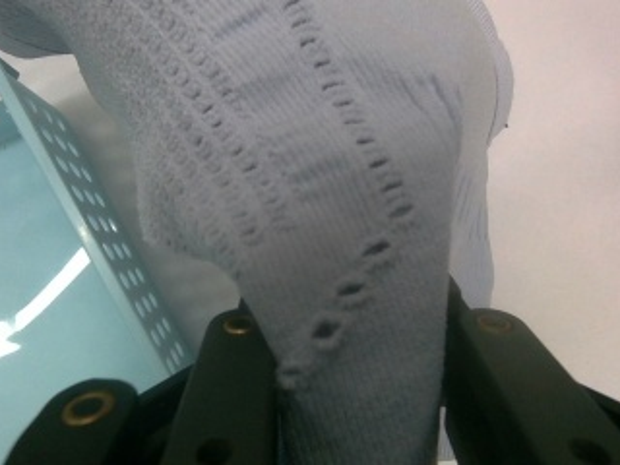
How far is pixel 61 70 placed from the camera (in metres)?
0.237

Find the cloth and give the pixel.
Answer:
[328, 194]

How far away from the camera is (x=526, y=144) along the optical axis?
0.278 metres

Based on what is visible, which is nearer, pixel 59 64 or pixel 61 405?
pixel 61 405

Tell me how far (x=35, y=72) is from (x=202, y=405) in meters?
0.255

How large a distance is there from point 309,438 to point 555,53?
12.13 inches

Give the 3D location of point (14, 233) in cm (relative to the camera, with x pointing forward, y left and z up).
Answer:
(23.1, 16.6, -0.1)

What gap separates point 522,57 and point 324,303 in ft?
0.917

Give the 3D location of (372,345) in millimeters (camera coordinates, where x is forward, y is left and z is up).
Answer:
(69, -10, -19)

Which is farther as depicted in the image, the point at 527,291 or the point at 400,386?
the point at 527,291

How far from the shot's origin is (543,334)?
282 mm

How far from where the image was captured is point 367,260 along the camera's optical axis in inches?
2.72

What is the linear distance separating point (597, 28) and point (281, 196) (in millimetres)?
323

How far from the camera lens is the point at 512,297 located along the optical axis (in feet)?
0.911

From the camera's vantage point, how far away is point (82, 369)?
23.6 cm

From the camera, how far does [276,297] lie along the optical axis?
0.070 m

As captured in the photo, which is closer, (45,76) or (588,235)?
(45,76)

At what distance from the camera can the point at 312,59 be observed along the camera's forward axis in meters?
0.071
